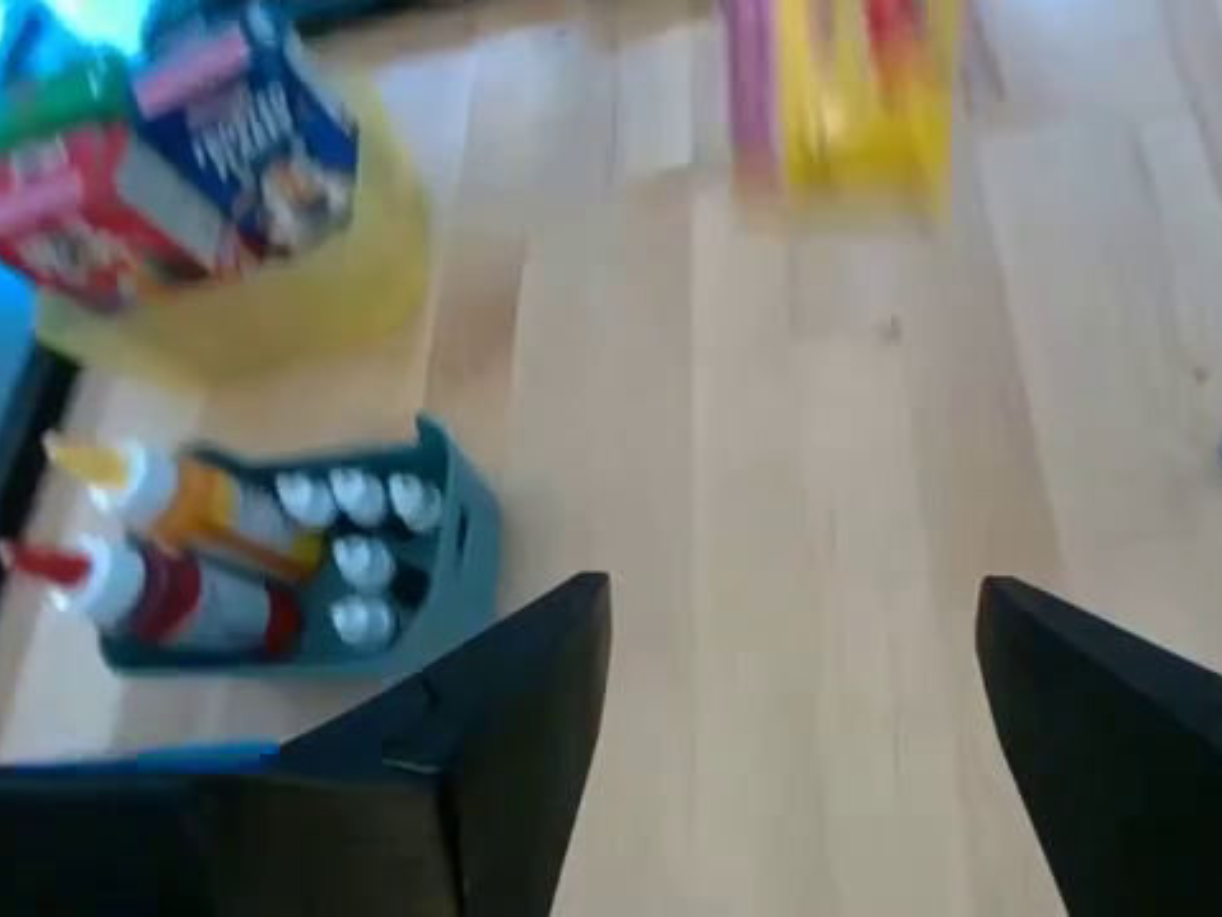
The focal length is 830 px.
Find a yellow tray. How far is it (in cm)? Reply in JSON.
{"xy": [319, 304], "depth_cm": 41.5}
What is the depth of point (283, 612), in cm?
36.5
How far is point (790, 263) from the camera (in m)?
0.391
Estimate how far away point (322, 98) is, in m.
0.396
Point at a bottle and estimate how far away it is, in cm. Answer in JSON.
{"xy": [179, 500], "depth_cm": 31.8}
